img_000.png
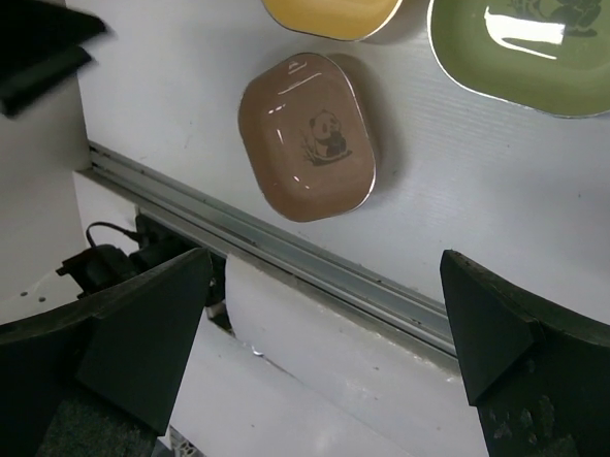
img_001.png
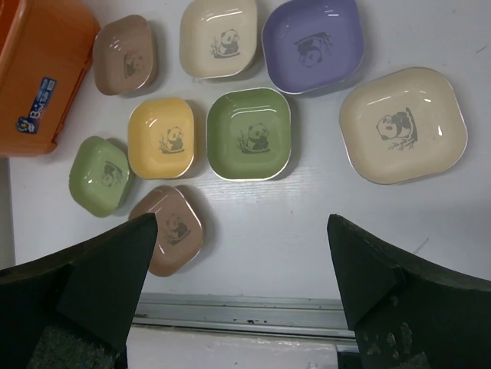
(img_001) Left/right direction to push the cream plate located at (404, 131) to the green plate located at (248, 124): left.
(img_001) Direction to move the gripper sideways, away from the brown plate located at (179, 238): right.
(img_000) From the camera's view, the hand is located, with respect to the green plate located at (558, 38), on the left.
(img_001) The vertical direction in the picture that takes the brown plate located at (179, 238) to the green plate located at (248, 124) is up.
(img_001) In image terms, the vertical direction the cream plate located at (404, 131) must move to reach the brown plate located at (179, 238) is down.
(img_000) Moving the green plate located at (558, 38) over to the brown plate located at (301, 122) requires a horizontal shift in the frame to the left.
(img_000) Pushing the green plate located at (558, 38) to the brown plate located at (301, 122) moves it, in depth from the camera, farther
